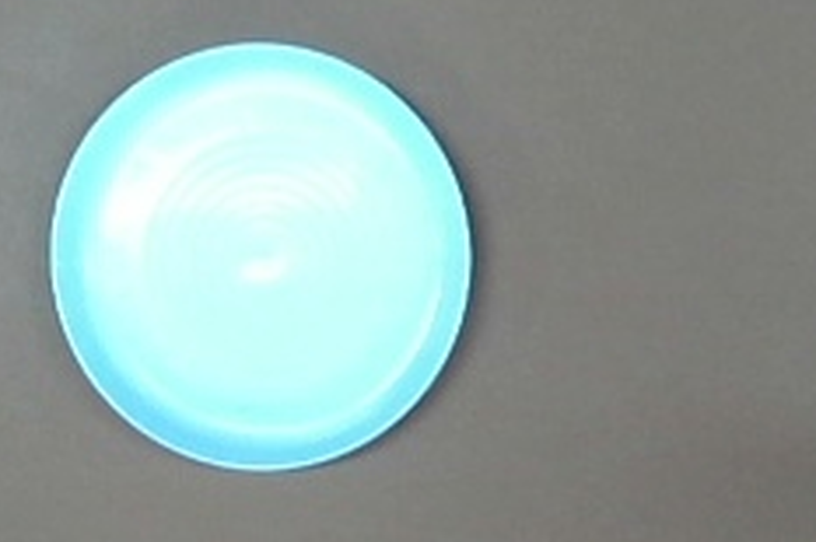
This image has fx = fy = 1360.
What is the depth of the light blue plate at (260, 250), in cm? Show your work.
True size ≈ 18.3 cm
Edge pixels: (166, 66), (355, 444)
Size in the image = sqrt((355 - 166)^2 + (444 - 66)^2) = 423 px
Depth = focal length * true size / size in the image = 1360 * 18.3 / 423 = 58.8 cm
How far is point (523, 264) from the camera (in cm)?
60.5
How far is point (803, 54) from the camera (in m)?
0.59
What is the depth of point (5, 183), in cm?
61.0
